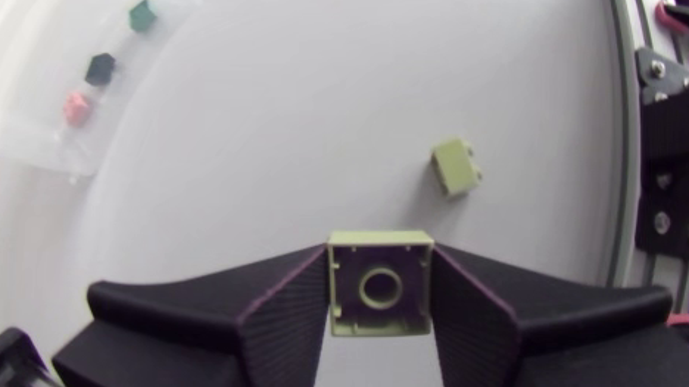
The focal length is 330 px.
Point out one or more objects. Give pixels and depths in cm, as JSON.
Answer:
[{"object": "lime brick", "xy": [380, 283], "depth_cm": 10.2}]

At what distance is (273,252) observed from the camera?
23.2cm

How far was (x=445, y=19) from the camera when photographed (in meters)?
0.240

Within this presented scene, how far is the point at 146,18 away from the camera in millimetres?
285

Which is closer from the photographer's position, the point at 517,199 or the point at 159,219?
the point at 517,199

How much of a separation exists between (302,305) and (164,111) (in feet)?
0.890

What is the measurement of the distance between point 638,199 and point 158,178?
1.209 ft

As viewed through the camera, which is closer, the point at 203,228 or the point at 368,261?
the point at 368,261

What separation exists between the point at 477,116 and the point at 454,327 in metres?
0.183

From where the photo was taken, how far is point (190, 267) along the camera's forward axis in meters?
0.242

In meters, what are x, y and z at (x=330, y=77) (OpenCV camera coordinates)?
(-0.012, -0.090, 0.248)

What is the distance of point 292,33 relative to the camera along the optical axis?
263mm

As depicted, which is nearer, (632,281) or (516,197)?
(632,281)

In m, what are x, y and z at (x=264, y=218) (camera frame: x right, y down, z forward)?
(-0.058, 0.019, 0.237)

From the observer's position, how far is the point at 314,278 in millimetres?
88

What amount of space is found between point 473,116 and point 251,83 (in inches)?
7.06

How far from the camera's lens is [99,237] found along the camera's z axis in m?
0.266

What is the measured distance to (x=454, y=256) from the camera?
0.283ft
